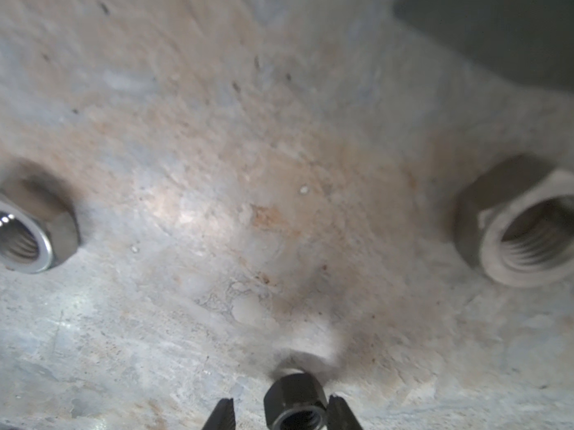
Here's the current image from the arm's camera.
<question>In which direction, right or left, would the silver nut located at 536,216 travel across the frame if it were brought toward the middle?
A. left
B. right</question>
<answer>A</answer>
<question>A box must be placed so both the silver nut located at 536,216 and the black nut located at 295,400 are to its left in the image. Which one should it sit just beside, the black nut located at 295,400 or the silver nut located at 536,216?
A. the black nut
B. the silver nut</question>
<answer>B</answer>
<question>Does a band rising from the image's bottom edge touch the black nut located at 295,400 before it touches the silver nut located at 536,216?
A. yes
B. no</question>
<answer>A</answer>
